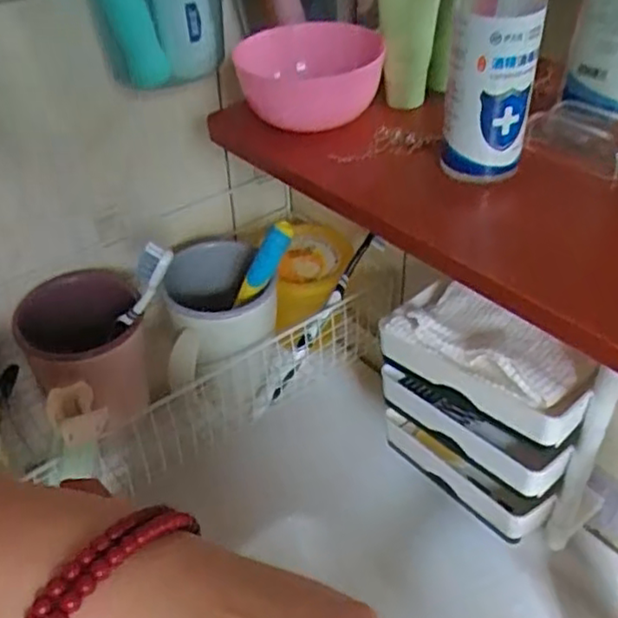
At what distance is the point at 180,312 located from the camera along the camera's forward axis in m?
0.447

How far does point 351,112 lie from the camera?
372 mm

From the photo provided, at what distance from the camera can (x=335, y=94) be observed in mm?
350

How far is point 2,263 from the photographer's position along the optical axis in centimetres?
44.9

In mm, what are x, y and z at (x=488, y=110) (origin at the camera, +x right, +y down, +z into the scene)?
(79, -88, 300)

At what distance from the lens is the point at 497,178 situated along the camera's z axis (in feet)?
1.085

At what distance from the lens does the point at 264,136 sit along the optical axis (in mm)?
387

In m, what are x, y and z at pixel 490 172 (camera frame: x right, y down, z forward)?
(0.087, -0.066, 0.327)

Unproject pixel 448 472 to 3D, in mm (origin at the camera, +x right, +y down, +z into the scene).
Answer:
(95, 112, 462)

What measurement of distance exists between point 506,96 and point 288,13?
18.0cm

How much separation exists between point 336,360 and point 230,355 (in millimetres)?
99

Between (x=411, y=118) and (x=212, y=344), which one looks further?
(x=212, y=344)

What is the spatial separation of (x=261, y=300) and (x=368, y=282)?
0.093 m

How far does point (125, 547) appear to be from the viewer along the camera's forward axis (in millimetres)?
177

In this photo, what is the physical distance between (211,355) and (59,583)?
29.8 cm

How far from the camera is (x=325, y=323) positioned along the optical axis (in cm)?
49.5

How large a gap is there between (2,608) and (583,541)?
0.403 meters

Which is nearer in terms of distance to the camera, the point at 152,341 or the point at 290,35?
the point at 290,35

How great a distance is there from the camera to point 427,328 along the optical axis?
0.400 metres

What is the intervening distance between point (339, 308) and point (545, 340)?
15.6cm

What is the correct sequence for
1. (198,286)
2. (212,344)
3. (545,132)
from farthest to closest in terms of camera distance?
(198,286)
(212,344)
(545,132)

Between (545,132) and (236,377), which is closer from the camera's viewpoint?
(545,132)

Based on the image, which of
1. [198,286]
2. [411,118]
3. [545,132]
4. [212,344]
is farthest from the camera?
[198,286]
